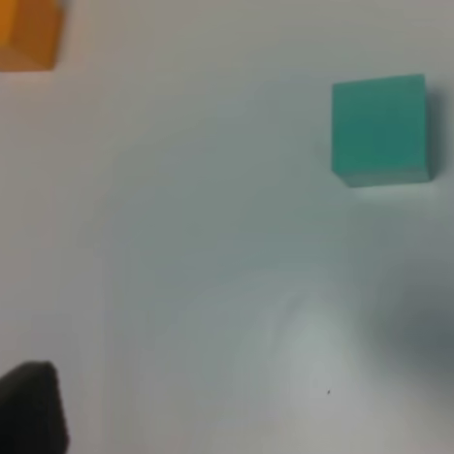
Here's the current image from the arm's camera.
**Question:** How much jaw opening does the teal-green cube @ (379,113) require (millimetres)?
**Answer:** 42

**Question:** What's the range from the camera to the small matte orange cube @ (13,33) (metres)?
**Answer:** 0.35

